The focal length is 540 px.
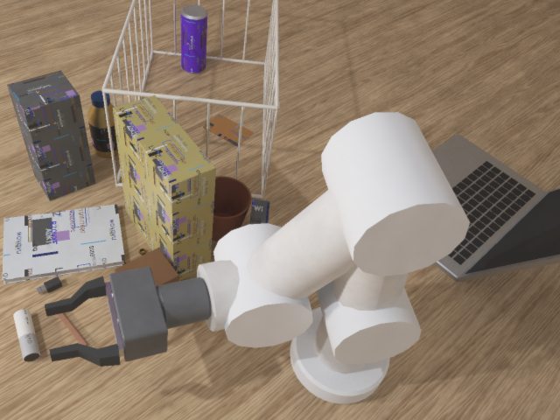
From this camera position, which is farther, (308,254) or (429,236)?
(308,254)

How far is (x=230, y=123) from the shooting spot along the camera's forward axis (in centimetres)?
106.1

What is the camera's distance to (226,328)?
1.982 feet

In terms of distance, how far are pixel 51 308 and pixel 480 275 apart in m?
0.61

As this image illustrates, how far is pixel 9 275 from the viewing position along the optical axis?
0.77 metres

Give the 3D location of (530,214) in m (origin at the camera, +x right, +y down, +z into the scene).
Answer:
(0.445, 0.009, 0.958)

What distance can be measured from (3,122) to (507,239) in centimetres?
91.7

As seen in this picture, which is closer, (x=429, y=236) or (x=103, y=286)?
(x=429, y=236)

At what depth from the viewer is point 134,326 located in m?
0.56

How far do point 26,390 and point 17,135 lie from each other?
19.29 inches

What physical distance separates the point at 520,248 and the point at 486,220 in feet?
0.46

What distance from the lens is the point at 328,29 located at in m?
1.35

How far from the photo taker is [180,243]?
74.2cm

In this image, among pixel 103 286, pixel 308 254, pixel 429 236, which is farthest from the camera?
pixel 103 286

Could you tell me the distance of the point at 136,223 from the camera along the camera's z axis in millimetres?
858

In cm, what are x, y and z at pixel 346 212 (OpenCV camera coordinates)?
(5.8, 0.2, 46.6)

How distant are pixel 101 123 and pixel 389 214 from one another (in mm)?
627

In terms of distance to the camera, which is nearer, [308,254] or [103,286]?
[308,254]

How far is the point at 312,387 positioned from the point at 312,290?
0.625 ft

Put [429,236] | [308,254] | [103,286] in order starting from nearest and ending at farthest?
[429,236], [308,254], [103,286]

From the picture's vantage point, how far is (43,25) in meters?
1.20

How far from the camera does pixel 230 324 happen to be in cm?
59.6

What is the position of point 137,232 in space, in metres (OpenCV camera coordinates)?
(-0.229, 0.036, 0.860)
